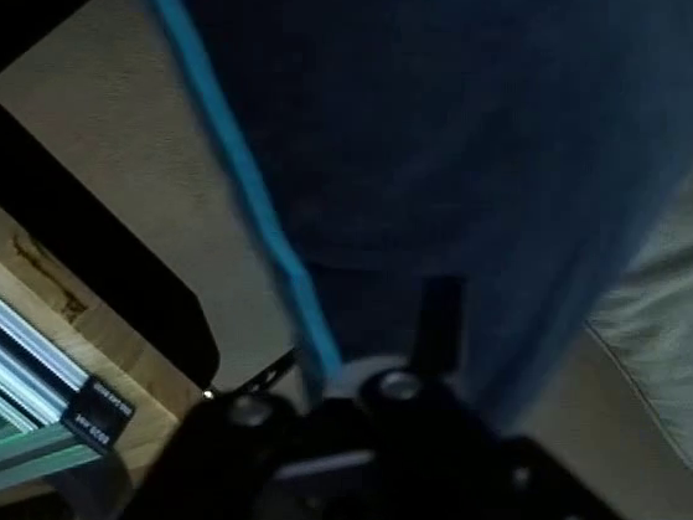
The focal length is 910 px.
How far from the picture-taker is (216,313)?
1831 mm

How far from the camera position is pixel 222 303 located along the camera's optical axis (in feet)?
5.91

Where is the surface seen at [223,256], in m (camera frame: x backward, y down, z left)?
(-1.708, -0.008, 0.217)

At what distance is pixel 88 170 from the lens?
1.67m

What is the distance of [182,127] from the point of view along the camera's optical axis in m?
1.52

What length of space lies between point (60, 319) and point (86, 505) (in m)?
0.16

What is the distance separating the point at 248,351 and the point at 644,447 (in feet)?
2.61

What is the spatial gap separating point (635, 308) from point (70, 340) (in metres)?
0.48

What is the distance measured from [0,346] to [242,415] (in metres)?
0.52

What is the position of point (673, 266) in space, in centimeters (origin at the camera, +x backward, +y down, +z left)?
(-76.6, 0.6, -28.6)

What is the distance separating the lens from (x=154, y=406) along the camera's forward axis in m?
0.64

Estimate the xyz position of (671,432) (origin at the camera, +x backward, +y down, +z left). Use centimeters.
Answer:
(-92.9, 18.3, -34.2)

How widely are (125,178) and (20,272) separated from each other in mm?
1090

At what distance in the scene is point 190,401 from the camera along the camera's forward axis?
651 millimetres

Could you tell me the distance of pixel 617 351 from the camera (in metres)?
0.87

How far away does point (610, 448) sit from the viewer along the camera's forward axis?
165.5 cm

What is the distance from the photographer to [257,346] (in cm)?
186.2
